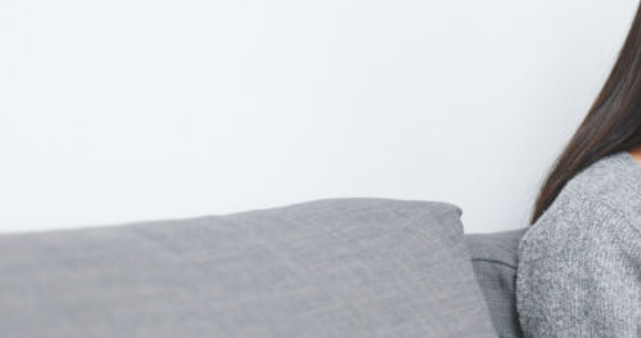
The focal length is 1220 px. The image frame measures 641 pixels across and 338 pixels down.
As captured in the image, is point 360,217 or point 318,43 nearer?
point 360,217

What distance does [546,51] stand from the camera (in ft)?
4.42

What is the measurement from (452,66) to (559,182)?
20 centimetres

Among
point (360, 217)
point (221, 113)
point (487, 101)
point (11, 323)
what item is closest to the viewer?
point (11, 323)

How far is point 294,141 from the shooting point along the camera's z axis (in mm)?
1133

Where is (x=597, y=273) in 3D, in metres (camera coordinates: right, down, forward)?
(0.22, 0.08, 0.94)

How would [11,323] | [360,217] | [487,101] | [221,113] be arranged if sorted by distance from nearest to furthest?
[11,323]
[360,217]
[221,113]
[487,101]

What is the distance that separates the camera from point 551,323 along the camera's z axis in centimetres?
96

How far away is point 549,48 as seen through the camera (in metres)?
1.35

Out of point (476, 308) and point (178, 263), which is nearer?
point (178, 263)

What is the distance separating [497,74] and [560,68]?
0.35 feet

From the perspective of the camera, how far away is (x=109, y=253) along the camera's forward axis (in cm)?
74

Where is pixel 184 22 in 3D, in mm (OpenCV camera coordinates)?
(-112, -122, 1052)

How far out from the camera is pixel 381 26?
3.90 ft

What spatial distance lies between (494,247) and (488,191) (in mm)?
235

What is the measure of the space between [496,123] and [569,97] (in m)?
0.13

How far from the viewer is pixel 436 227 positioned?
3.06ft

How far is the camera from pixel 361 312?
0.80m

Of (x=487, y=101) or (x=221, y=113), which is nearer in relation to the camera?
(x=221, y=113)

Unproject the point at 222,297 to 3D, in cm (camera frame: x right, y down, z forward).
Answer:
(-6, 8, 75)

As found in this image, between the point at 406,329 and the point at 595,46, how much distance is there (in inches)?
27.0

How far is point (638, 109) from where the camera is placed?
1111 millimetres

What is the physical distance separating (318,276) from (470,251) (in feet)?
0.93
